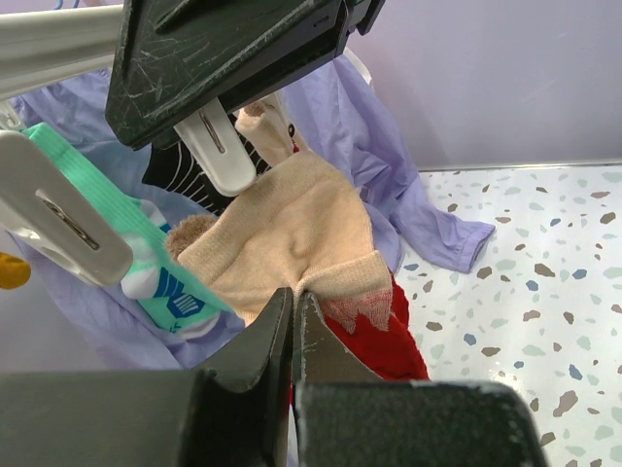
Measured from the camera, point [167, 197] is 49.1 cm away.
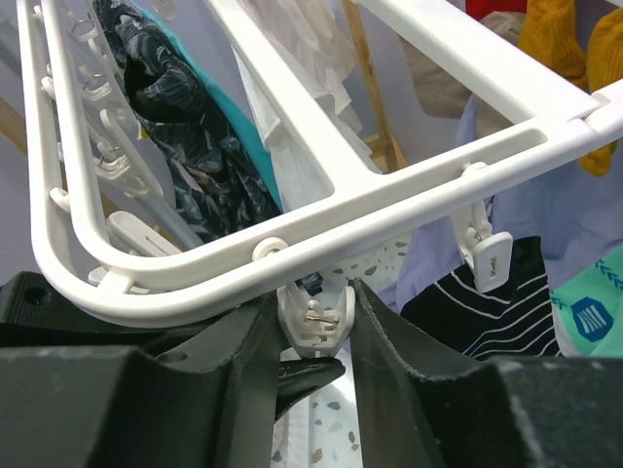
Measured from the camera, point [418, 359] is 7.3 cm away.
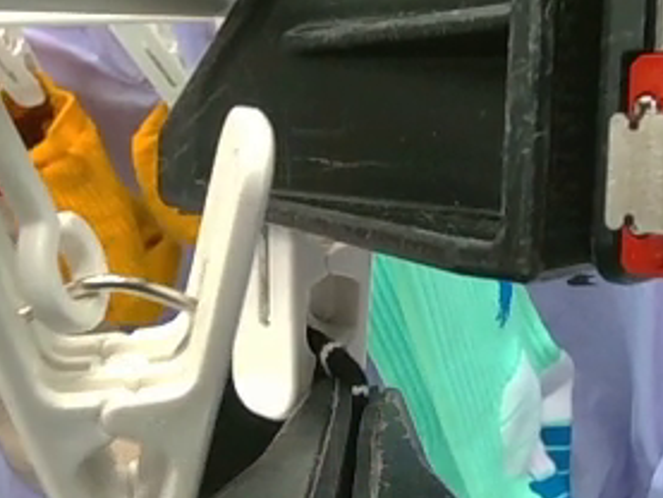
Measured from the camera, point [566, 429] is 47.7 cm away.
